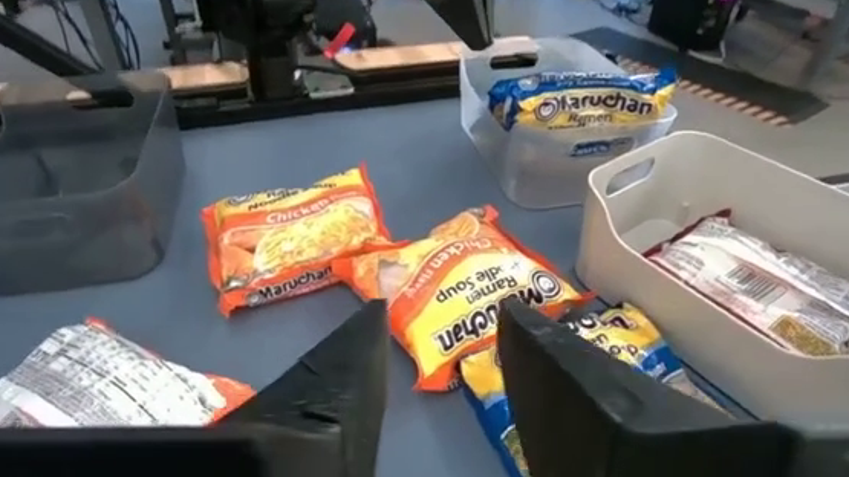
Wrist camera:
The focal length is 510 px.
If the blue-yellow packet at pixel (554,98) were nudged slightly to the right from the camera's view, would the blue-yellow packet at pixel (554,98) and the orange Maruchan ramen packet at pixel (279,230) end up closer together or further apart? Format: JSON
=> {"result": "further apart"}
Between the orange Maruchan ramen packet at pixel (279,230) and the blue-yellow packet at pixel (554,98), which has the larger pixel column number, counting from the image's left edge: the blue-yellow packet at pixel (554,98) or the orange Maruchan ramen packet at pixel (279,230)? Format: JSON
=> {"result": "the blue-yellow packet"}
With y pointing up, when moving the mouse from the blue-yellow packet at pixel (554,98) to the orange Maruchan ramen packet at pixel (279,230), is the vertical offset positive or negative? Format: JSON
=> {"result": "negative"}
